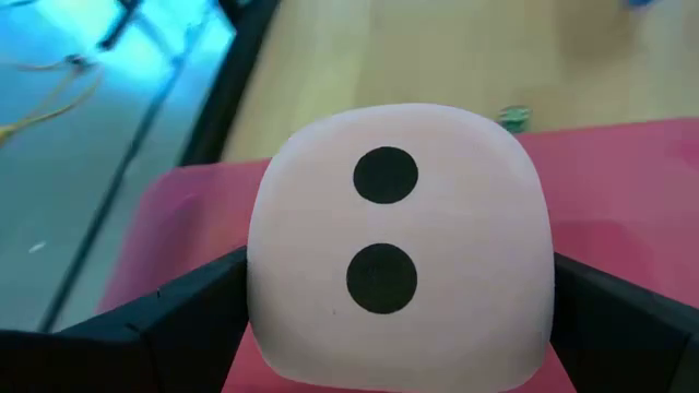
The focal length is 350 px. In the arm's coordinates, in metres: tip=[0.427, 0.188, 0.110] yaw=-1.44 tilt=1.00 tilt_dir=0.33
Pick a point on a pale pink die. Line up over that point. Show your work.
Pale pink die: at (399, 246)
Going straight down, the gripper lands at: (385, 261)
Gap right in the picture ≈ 0.007 m
Gap up in the picture ≈ -0.001 m
Picture right, in the arm's axes = (cos(yaw), sin(yaw)) = (cos(-1.44), sin(-1.44)) = (0.130, -0.991)
Picture up, in the arm's axes = (-sin(yaw), cos(yaw)) = (0.991, 0.130)
Move = gap right * picture right + gap up * picture up = 0.007 * (0.130, -0.991) + (-0.001) * (0.991, 0.130) = (0.000, -0.007) m
New position = tip + move = (0.427, 0.188) + (0.000, -0.007) = (0.427, 0.181) m
Distance to move = sqrt(0.000^2 + (-0.007)^2) = 0.007 m
Lined up before the move (within 0.02 m)? 0.007 < 0.02, so yes
